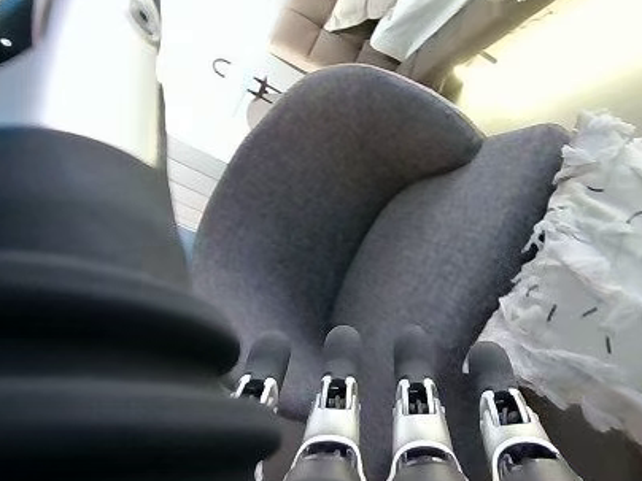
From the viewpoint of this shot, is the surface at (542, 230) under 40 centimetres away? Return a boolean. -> False
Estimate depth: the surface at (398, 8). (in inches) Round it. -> 72 inches.
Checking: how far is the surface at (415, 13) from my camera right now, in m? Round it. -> 1.78 metres.
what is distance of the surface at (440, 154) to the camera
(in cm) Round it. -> 82 centimetres.
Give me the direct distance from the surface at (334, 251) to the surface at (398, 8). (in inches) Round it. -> 47 inches.
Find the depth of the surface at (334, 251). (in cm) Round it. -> 109 centimetres.
